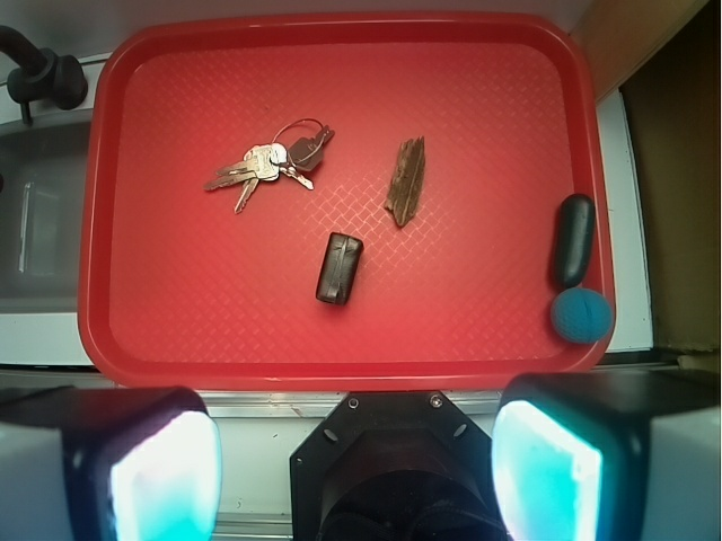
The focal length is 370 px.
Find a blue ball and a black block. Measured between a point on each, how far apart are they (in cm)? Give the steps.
Blue ball: pixel (581, 315), depth ≈ 26.3 cm
Black block: pixel (339, 266), depth ≈ 27.1 cm
Offset in the image plane ≈ 18.0 cm
Depth offset = 27.1 - 26.3 = 0.8 cm
Distance = √(offset in the image plane² + depth offset²) = √(18.0² + 0.8²) = 18.0 cm
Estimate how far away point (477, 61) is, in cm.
31.4
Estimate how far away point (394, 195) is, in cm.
30.3
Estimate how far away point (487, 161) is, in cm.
30.6
